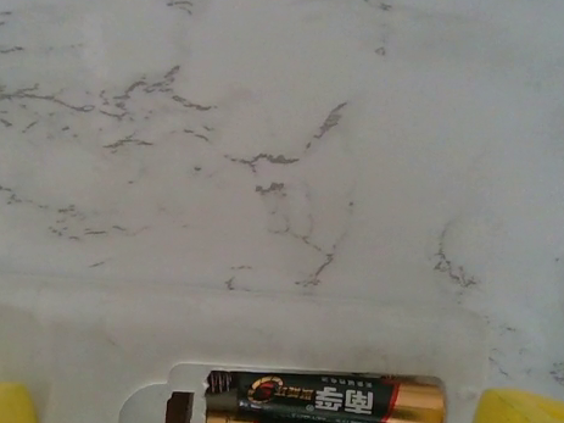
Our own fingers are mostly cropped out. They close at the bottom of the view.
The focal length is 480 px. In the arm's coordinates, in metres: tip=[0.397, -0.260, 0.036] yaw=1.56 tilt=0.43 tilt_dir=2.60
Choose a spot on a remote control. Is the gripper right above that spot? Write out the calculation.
Remote control: pixel (263, 326)
Spot straight below the gripper: (249, 402)
Offset right in the image ≈ 0.003 m
Offset up in the image ≈ 0.016 m
Image right, in the arm's axes = (cos(yaw), sin(yaw)) = (cos(1.56), sin(1.56)) = (0.011, 1.000)
Image up, in the arm's axes = (-sin(yaw), cos(yaw)) = (-1.000, 0.011)
Move = offset right · image right + offset up · image up = 0.003 · (0.011, 1.000) + 0.016 · (-1.000, 0.011) = (-0.016, 0.003) m
Goal = tip + move = (0.397, -0.260) + (-0.016, 0.003) = (0.381, -0.257) m
Distance to move = √((-0.016)² + 0.003²) = 0.016 m
Lined up (within 0.02 m)? 0.016 < 0.02, so yes
